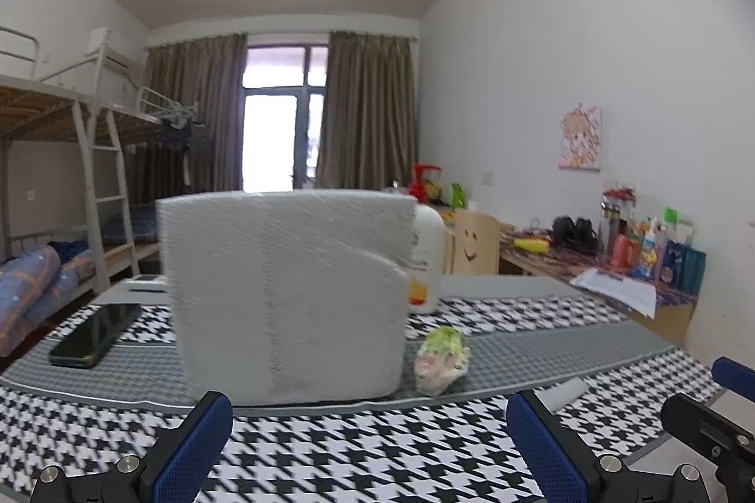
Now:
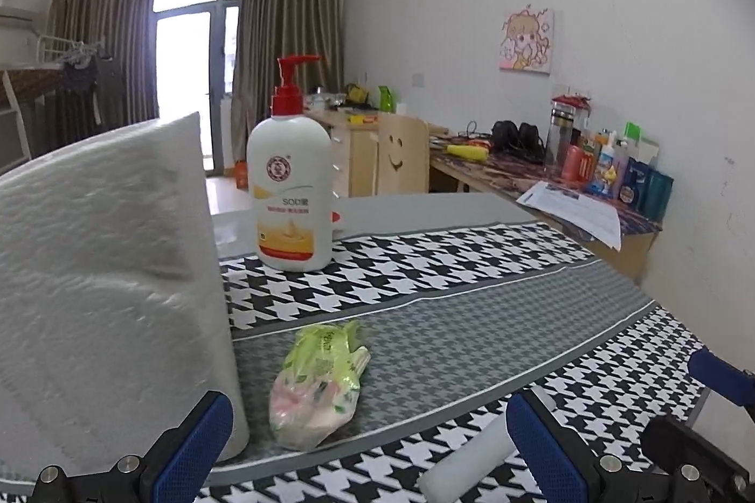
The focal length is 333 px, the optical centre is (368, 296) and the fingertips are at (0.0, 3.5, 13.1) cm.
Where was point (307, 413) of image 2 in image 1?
[440, 369]
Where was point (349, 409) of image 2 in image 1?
[464, 368]
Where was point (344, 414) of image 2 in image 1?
[462, 371]
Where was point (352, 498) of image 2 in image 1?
[464, 421]
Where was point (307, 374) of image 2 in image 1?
[438, 351]
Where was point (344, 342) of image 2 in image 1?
[458, 339]
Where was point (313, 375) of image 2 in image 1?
[442, 351]
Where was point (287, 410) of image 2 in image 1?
[427, 367]
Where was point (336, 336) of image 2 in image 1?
[453, 335]
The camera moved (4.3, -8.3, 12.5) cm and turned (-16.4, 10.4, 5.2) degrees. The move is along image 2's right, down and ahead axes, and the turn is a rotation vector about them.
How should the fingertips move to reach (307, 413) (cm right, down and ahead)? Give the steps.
Match in image 1: (440, 369)
Lens distortion: small
Without the rotation = (440, 369) rotated by (16.4, -10.4, -5.2) degrees = (379, 268)
Shift in y = 268 - 413 = -145 px
Pixels from centre = 268 - 296 = -28 px
Depth = (focal length × move down - pixels from centre × move ahead) / shift = (333 × (-8.3) - (-28) × 12.5) / (-145) = (-2763.9 - (-350)) / (-145) = -2413.9 / (-145) = 16.6 cm
Right of the camera ≈ -3.2 cm
Down from the camera ≈ 6.2 cm
Offset = (right, down, depth) - fingertips = (-3.2, 6.2, 16.6) - (0.0, 3.5, 13.1) = (-3.2, 2.7, 3.5) cm
If I closed now, would that point be between the fingertips? no
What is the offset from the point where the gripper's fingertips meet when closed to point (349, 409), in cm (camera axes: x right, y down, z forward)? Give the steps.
Match in image 1: (464, 368)
Lens distortion: small
Without the rotation = (464, 368) rotated by (16.4, -10.4, -5.2) degrees = (401, 265)
Shift in y = 265 - 409 = -144 px
Pixels from centre = 265 - 296 = -31 px
Depth = (focal length × move down - pixels from centre × move ahead) / shift = (333 × (-8.3) - (-31) × 12.5) / (-144) = (-2763.9 - (-387.5)) / (-144) = -2376.4 / (-144) = 16.5 cm
Right of the camera ≈ -1.0 cm
Down from the camera ≈ 5.8 cm
Offset = (right, down, depth) - fingertips = (-1.0, 5.8, 16.5) - (0.0, 3.5, 13.1) = (-1.0, 2.3, 3.4) cm
If I closed now, would that point be between the fingertips? no
